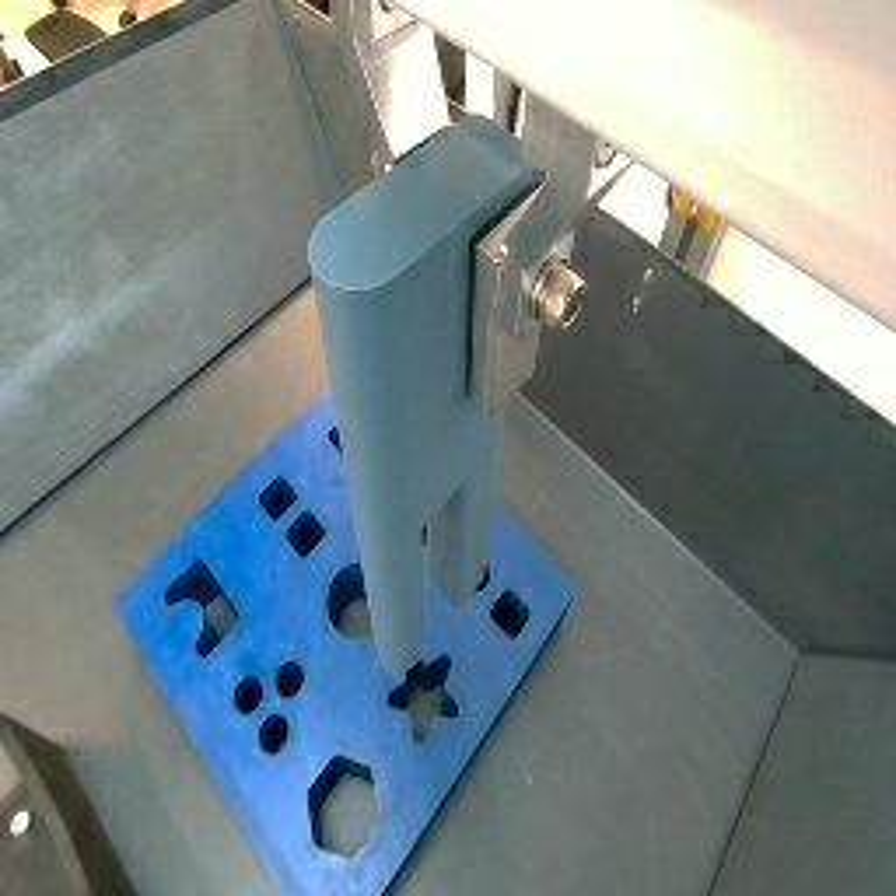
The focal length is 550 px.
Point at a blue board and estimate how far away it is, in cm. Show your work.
Pixel: (250, 624)
Opposite edges: (164, 550), (473, 755)
Apparent size = sqrt((473 - 164)**2 + (755 - 550)**2) = 371 px
Physical size ~ 23.9 cm
Depth = focal length * physical size / apparent size = 550 * 23.9 / 371 = 35.4 cm
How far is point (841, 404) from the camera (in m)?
0.341
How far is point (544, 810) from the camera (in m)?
0.369
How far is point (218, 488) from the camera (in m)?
0.467
